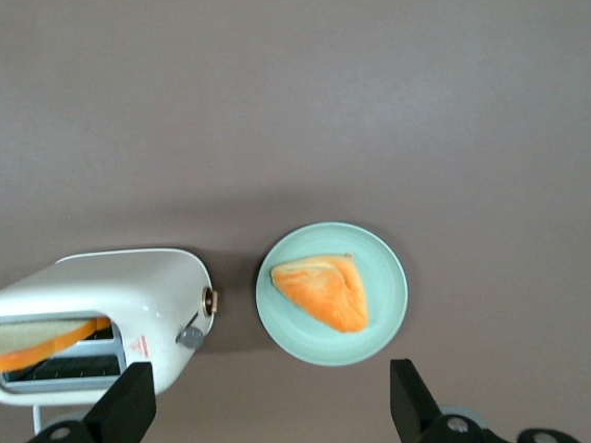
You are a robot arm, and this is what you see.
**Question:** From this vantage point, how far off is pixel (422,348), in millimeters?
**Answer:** approx. 561 millimeters

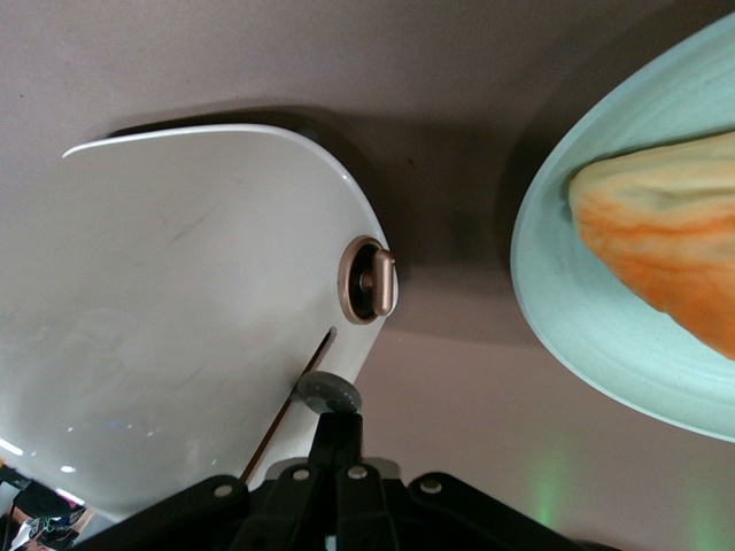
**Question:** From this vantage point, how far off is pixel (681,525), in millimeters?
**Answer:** approx. 337 millimeters

